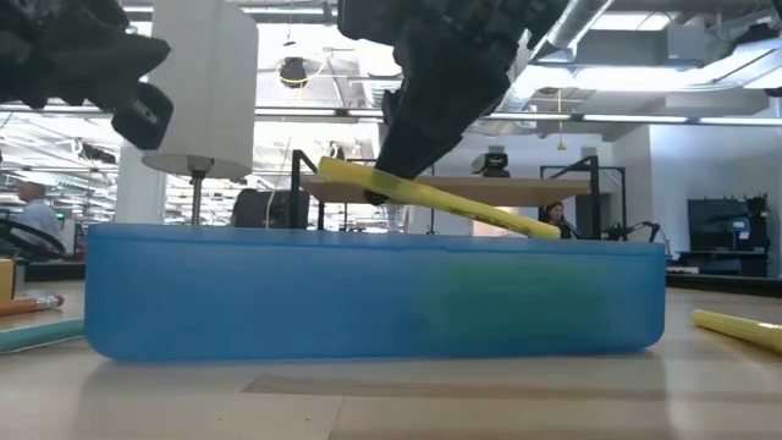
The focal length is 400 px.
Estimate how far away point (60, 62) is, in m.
0.30
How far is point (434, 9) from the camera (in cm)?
21.3
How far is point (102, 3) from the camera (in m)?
0.36
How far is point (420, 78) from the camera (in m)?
0.20
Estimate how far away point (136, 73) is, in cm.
32.5
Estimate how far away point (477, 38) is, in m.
0.18
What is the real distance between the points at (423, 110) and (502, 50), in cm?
4.5
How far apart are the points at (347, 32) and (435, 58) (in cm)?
8.9
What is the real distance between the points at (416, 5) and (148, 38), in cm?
22.8
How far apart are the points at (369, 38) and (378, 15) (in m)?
0.02
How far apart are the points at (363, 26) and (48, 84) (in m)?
0.27
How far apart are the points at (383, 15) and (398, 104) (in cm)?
7.8
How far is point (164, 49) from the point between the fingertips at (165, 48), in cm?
0.4
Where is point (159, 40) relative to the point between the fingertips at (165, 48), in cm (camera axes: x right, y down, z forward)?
-0.4, -0.5, -0.2
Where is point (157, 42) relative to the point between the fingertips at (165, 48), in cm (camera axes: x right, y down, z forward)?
-0.5, -0.4, -0.3
